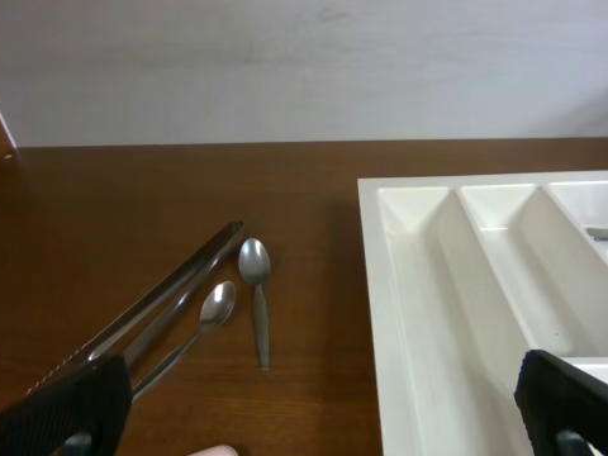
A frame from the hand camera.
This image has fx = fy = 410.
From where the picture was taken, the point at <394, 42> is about 20.9 inches away.
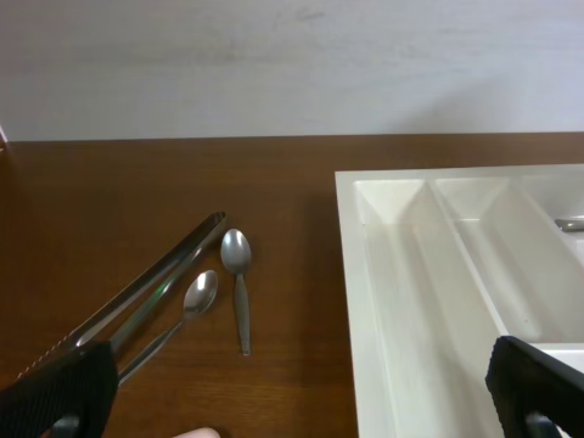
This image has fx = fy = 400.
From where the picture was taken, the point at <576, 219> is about 15.6 inches away.
